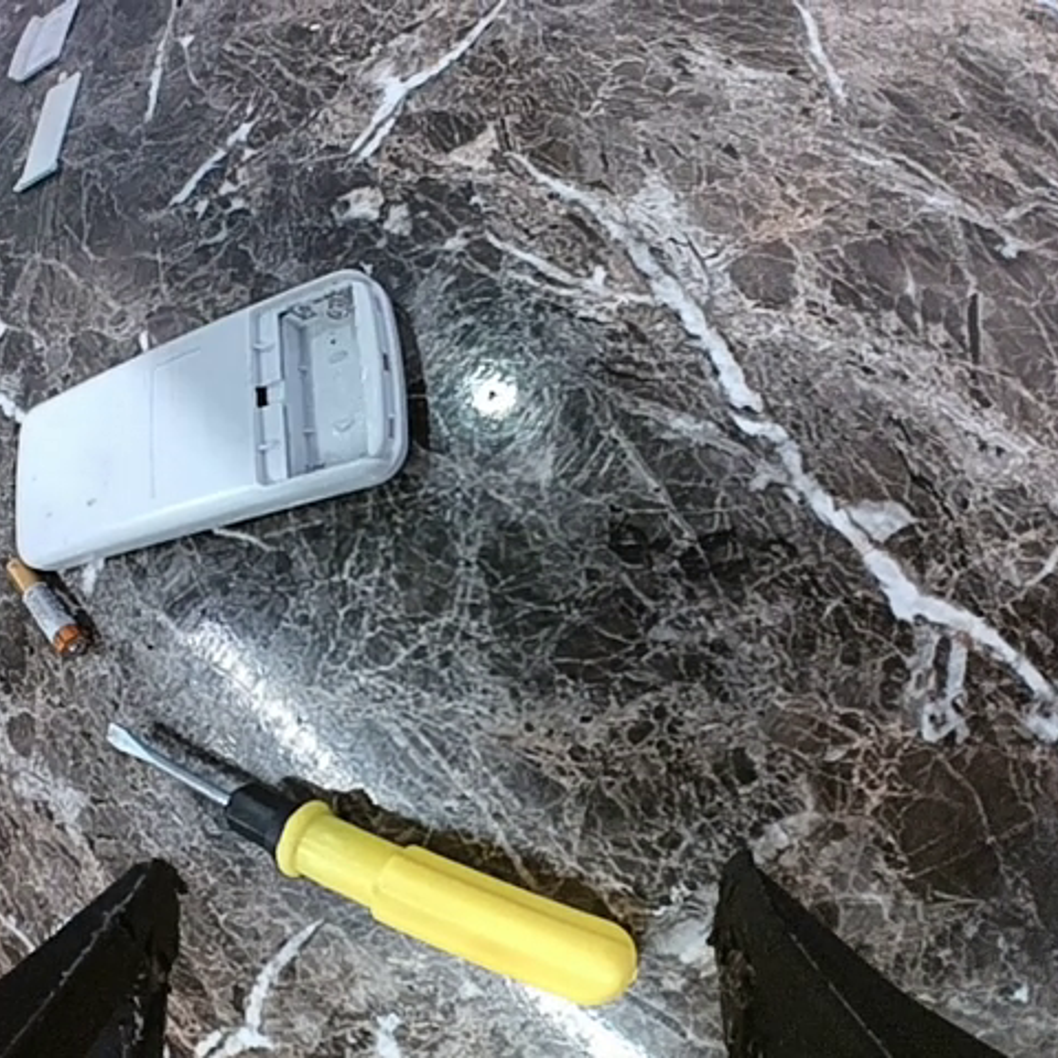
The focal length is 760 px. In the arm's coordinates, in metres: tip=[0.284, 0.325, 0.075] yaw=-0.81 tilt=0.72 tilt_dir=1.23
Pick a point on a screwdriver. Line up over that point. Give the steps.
Screwdriver: at (569, 953)
Spot straight below the gripper: (559, 823)
Offset right in the image ≈ 0.006 m
Offset up in the image ≈ -0.024 m
Image right, in the arm's axes = (cos(yaw), sin(yaw)) = (cos(-0.81), sin(-0.81)) = (0.689, -0.724)
Image up, in the arm's axes = (-sin(yaw), cos(yaw)) = (0.724, 0.689)
Move = offset right × image right + offset up × image up = 0.006 × (0.689, -0.724) + (-0.024) × (0.724, 0.689) = (-0.013, -0.021) m
Target = tip + move = (0.284, 0.325) + (-0.013, -0.021) = (0.271, 0.304) m
Length of the move = √((-0.013)² + (-0.021)²) = 0.025 m
Already lined up (within 0.02 m)? 0.025 ≥ 0.02, so no
